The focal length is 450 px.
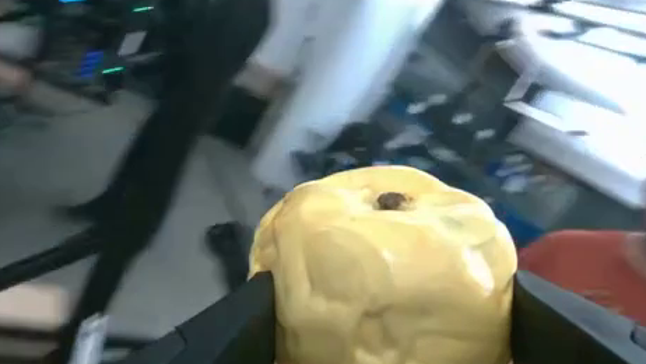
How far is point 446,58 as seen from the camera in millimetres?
4431

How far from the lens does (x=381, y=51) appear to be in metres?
4.31

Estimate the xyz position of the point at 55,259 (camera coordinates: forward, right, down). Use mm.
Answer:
(567, -327, 96)

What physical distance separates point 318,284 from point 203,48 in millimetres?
487

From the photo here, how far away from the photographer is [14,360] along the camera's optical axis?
623mm

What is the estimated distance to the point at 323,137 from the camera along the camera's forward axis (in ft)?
14.81

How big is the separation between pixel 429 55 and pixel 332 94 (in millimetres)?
1029

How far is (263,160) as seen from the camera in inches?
183.24

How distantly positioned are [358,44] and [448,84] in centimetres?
96.1

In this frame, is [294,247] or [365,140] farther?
[365,140]

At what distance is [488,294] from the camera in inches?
3.61

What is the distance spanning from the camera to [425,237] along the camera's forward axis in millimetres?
94

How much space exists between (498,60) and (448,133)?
33.40 inches

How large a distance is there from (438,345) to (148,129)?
20.50 inches

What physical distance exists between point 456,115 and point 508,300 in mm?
4622

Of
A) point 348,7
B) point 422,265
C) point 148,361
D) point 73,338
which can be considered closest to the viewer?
point 148,361

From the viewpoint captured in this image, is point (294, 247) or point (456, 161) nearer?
point (294, 247)

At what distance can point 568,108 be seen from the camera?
4.32 metres

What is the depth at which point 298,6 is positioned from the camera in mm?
4439

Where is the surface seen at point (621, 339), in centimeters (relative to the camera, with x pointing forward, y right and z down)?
(6.6, 4.7, 2.5)

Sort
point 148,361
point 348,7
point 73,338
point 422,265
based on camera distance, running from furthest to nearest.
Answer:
point 348,7 > point 73,338 > point 422,265 > point 148,361

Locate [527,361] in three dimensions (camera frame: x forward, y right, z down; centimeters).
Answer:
(8.7, 4.2, 3.7)

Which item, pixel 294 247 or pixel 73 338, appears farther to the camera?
pixel 73 338
